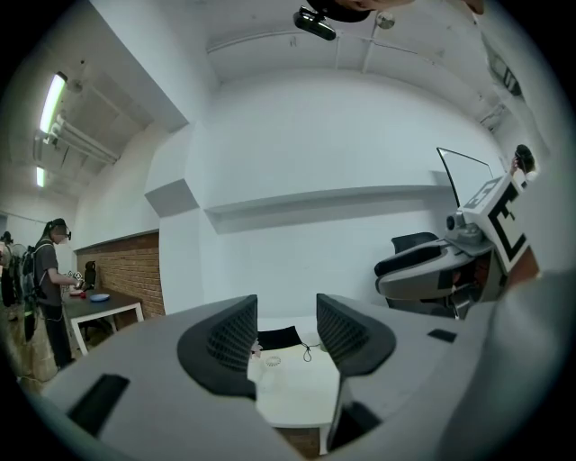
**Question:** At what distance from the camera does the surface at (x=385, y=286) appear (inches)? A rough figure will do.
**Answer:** 4 inches

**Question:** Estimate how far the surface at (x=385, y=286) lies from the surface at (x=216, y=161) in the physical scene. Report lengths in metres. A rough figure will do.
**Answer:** 1.07 metres

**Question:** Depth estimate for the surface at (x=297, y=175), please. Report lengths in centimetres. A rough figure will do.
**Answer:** 75 centimetres

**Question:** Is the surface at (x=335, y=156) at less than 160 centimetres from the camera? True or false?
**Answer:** true

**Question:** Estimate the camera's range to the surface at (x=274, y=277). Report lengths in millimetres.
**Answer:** 845 millimetres

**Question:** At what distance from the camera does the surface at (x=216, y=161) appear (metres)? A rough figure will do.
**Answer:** 0.82 metres

